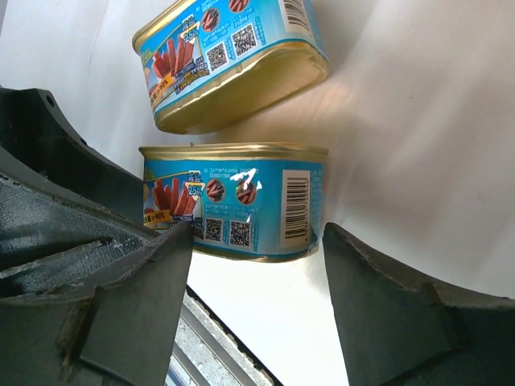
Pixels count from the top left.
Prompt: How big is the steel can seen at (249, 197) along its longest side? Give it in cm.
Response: 9.1cm

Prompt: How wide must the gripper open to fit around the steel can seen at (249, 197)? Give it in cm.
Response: 4.9cm

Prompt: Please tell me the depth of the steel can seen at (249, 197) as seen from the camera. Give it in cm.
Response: 13.2cm

